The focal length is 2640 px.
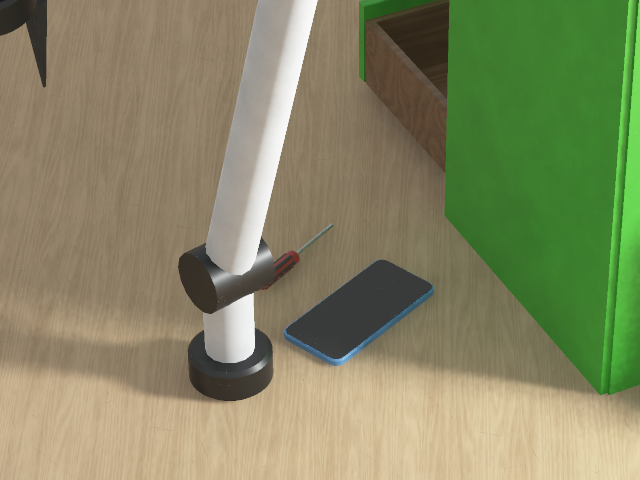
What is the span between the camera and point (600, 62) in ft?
7.281

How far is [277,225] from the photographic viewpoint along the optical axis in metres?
2.611

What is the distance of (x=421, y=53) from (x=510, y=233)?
13.97 inches

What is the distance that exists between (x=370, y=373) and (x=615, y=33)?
0.436 meters

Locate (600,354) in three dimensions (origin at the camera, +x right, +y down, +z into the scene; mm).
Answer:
(253, 103, 2382)

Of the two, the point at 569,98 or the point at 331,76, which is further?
the point at 331,76

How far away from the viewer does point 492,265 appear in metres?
2.547

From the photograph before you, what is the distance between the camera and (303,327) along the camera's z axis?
2475mm

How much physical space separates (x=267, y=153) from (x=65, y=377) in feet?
1.188

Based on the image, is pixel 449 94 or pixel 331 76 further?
pixel 331 76

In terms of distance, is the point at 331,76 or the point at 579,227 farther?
the point at 331,76

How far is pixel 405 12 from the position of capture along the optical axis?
2739 mm

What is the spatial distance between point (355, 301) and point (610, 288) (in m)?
0.283

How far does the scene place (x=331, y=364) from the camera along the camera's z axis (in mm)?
2442

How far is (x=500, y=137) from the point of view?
244.6 centimetres

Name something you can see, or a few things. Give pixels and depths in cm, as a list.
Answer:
- phone (358, 312): 249.1 cm

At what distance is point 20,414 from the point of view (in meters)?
2.396

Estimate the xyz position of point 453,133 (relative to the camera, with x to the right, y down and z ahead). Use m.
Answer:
(0.129, -0.103, 2.543)
